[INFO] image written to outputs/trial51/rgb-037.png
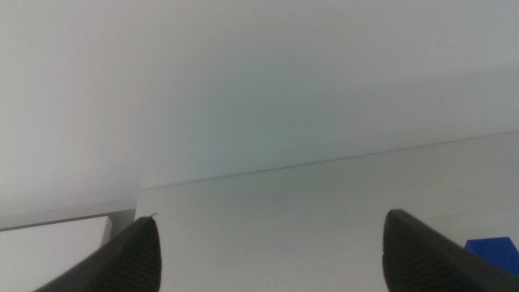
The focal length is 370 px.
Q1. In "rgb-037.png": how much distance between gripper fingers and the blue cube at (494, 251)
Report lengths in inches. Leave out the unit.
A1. 16.8

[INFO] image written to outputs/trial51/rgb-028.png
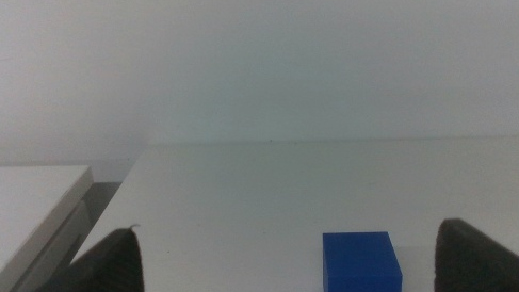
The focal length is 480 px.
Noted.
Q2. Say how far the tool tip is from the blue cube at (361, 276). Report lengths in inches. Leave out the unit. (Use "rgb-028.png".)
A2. 8.4

